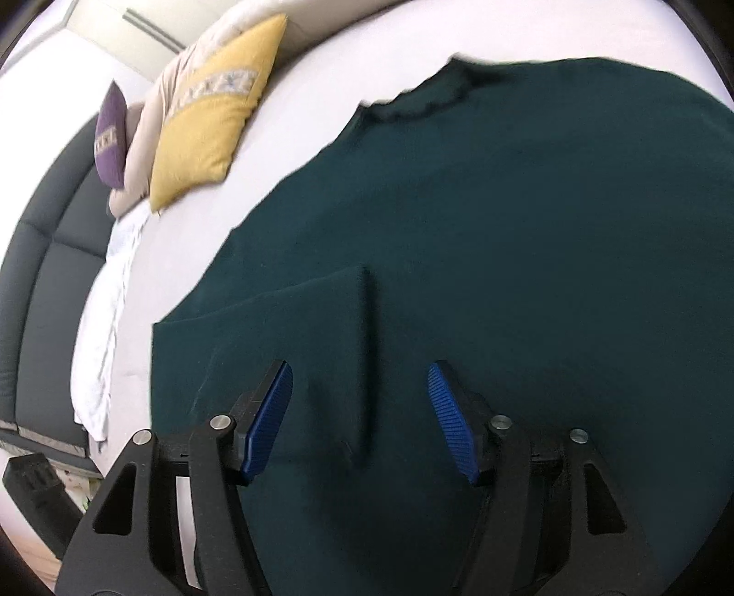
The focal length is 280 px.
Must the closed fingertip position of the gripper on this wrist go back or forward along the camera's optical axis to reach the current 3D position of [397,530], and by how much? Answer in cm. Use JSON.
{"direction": "back", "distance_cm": 2.4}

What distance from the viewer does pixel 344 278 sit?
6.27 inches

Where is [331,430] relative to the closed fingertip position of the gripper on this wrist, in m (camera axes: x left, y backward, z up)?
(0.014, -0.008, -0.030)

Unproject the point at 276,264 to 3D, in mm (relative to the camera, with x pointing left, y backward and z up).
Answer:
(61, -207, 29)

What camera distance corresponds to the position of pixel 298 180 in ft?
0.76

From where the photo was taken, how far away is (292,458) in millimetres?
144

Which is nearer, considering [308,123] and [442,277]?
[442,277]

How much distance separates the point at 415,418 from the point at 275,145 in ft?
1.15

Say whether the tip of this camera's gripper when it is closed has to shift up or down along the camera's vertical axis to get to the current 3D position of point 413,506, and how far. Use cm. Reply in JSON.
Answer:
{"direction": "down", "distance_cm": 6.0}

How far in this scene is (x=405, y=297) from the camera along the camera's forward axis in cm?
14.5

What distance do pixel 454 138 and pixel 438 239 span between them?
79 millimetres

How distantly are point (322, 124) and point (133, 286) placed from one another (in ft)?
2.19

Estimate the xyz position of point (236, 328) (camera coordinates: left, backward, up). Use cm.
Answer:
(8.7, -19.1, -1.9)

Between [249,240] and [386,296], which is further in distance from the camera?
[249,240]

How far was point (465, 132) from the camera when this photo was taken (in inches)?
6.12

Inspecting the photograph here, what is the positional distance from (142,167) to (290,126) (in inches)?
30.03

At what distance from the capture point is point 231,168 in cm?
38.4

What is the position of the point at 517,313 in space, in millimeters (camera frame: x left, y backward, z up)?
(-72, -114, -5)

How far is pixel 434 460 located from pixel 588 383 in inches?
3.07

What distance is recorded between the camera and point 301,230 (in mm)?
202

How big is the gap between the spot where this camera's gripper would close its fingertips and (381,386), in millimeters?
14

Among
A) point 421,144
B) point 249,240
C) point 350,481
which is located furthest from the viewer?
point 249,240

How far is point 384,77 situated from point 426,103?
0.11 metres

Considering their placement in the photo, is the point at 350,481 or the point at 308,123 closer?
the point at 350,481

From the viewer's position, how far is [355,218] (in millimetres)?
180

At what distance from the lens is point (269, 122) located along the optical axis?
1.205 feet

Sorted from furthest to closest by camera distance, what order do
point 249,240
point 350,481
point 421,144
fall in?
1. point 249,240
2. point 421,144
3. point 350,481
